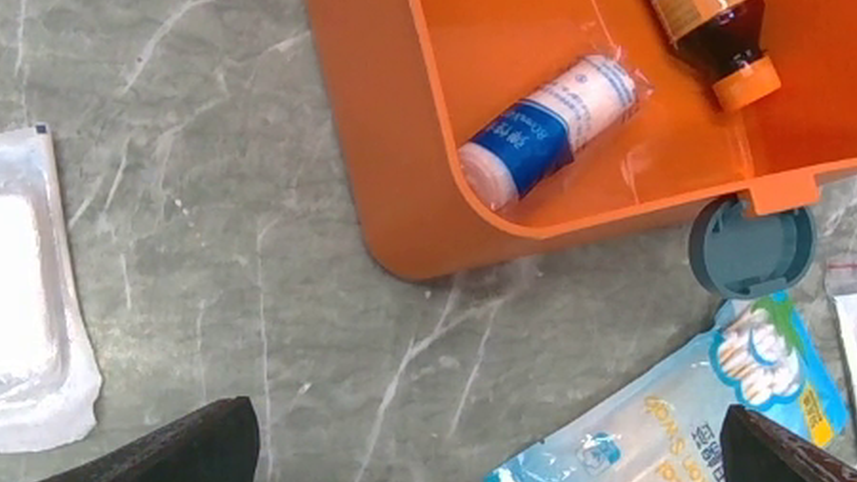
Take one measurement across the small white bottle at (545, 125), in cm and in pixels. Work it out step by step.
True size: about 3.1 cm
Opposite edges: (526, 98), (571, 160)
Size in the image = sqrt((571 - 526)^2 + (160 - 98)^2) = 77 px
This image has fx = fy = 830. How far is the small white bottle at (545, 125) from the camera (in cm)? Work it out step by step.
Distance = focal length * true size / size in the image = 830 * 3.1 / 77 = 33.4 cm
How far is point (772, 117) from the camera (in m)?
0.390
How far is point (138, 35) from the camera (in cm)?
30.5
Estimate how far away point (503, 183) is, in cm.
32.3
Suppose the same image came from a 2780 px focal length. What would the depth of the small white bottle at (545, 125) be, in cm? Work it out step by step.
Distance = focal length * true size / size in the image = 2780 * 3.1 / 77 = 111.9 cm
